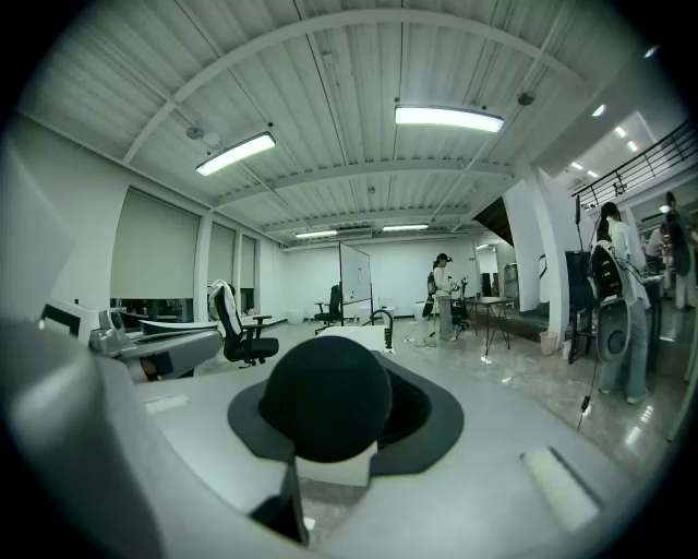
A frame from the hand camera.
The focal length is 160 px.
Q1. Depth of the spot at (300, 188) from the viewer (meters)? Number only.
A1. 2.86

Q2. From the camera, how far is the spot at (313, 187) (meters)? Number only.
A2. 2.86

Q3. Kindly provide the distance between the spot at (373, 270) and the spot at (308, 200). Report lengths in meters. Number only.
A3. 2.96

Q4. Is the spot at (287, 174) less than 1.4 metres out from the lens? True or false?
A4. false

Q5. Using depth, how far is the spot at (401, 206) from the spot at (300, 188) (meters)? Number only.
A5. 2.37

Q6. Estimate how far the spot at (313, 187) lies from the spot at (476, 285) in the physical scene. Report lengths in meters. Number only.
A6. 5.59

